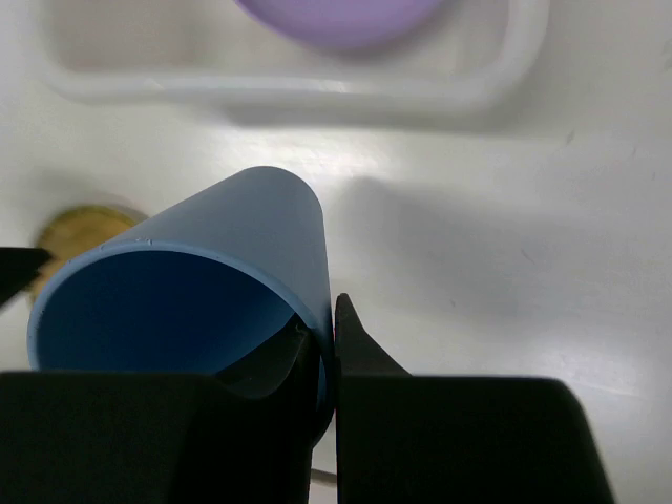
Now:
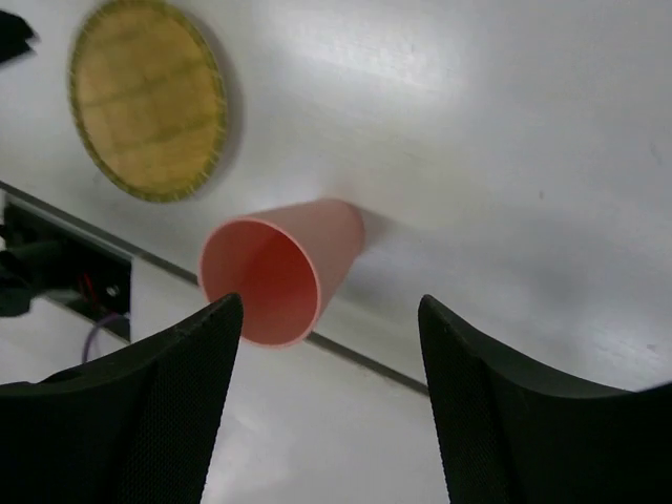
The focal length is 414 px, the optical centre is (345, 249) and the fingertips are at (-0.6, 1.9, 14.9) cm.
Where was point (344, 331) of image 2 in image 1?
[327, 456]
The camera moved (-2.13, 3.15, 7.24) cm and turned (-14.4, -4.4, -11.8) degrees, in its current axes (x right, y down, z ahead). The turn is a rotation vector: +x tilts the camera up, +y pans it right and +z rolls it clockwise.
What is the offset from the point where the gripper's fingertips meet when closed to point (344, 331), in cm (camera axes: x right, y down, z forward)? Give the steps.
Match in image 1: (327, 456)
Lens distortion: too large to triangulate
Estimated depth ≈ 39.6 cm
Right of the camera = (x - centre x) × depth / focal length = (344 - 345) × 39.6 / 414 = -0.1 cm
Down from the camera = (y - centre y) × depth / focal length = (331 - 249) × 39.6 / 414 = 7.8 cm
From the fingertips = (right, down, depth) - fingertips = (-0.1, 7.8, 39.6) - (-0.6, 1.9, 14.9) = (0.5, 5.9, 24.7) cm
Is that point where the fingertips would close? no
